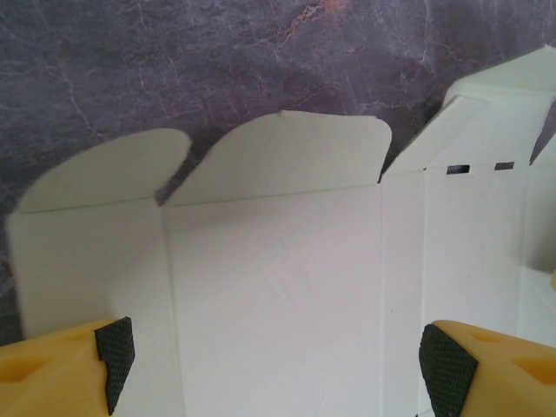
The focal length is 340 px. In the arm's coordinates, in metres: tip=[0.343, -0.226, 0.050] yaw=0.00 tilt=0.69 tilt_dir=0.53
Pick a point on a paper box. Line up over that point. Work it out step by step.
Paper box: pixel (281, 288)
Going straight down, the gripper lands at: (218, 295)
Offset right in the image: about 0.028 m
Offset up in the image: about -0.004 m
Image right, in the arm's axes = (cos(yaw), sin(yaw)) = (cos(0.00), sin(0.00)) = (1.000, 0.000)
Image up, in the arm's axes = (-sin(yaw), cos(yaw)) = (0.000, 1.000)
Move = offset right * image right + offset up * image up = 0.028 * (1.000, 0.000) + (-0.004) * (0.000, 1.000) = (0.028, -0.004) m
Target = tip + move = (0.343, -0.226) + (0.028, -0.004) = (0.371, -0.230) m
Distance to move = sqrt(0.028^2 + (-0.004)^2) = 0.028 m
Lined up already (within 0.02 m)? 0.028 >= 0.02, so no
